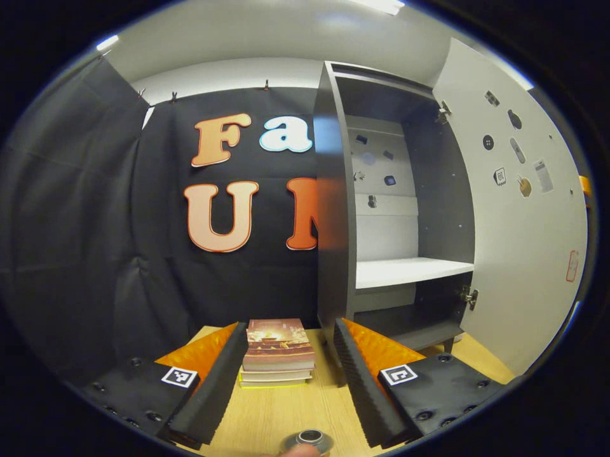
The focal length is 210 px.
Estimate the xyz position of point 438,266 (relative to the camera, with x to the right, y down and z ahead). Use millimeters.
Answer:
(339, 108, 428)

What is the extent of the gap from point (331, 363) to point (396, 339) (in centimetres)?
23.8

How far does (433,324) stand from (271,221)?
2.250ft

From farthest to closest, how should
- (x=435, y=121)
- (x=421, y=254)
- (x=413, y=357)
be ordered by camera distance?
(x=421, y=254) → (x=435, y=121) → (x=413, y=357)

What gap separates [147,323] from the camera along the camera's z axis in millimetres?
597

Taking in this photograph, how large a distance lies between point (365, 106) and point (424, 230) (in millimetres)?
550

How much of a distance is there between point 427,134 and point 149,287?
129.2 cm

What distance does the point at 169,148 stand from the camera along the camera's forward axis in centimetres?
74.5

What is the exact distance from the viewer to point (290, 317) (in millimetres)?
763

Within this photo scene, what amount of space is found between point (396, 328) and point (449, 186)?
1.628 feet

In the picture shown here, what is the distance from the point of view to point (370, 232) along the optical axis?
0.651 m

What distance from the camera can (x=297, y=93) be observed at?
91.4 centimetres

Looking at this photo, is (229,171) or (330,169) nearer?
(330,169)

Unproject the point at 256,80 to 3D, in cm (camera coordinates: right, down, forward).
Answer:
(-27.6, -105.2, 92.1)

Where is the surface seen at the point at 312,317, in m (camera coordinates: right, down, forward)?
(0.039, 0.417, 0.766)

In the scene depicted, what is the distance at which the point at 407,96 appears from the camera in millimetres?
470

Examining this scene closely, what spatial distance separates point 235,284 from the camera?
29.36 inches

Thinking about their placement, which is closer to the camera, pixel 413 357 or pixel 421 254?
pixel 413 357

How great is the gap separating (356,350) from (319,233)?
20.92 inches

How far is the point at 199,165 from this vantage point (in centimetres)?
75.2

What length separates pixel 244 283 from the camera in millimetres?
748

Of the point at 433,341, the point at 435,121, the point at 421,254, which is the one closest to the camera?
the point at 433,341

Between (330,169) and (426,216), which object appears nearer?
(330,169)
